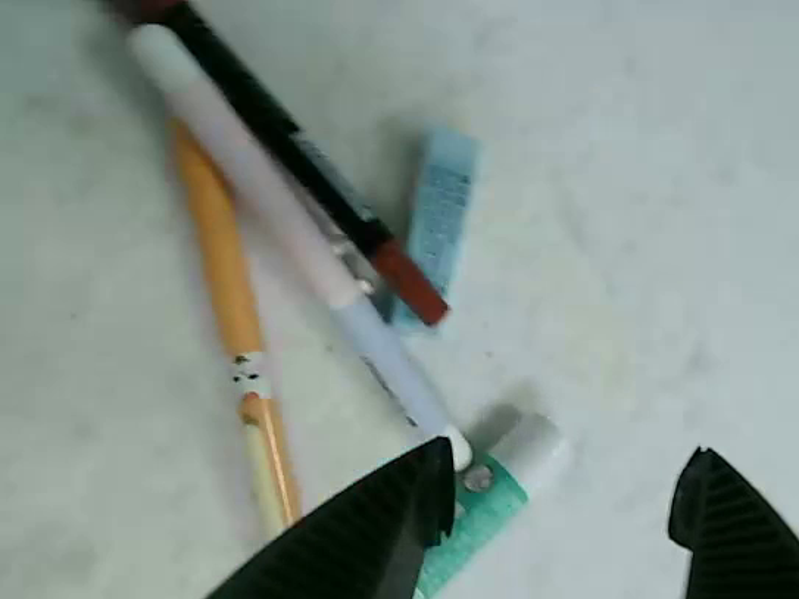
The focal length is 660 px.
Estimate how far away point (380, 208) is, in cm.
19.5
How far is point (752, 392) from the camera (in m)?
0.253
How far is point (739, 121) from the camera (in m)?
0.241
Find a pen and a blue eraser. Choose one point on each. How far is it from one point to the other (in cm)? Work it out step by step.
Pen: pixel (211, 205), depth ≈ 17.2 cm
Blue eraser: pixel (449, 164), depth ≈ 18.8 cm
Gap across the image ≈ 6.3 cm
Depth gap = 18.8 - 17.2 = 1.6 cm
Total distance = √(gap across the image² + depth gap²) = √(6.3² + 1.6²) = 6.5 cm
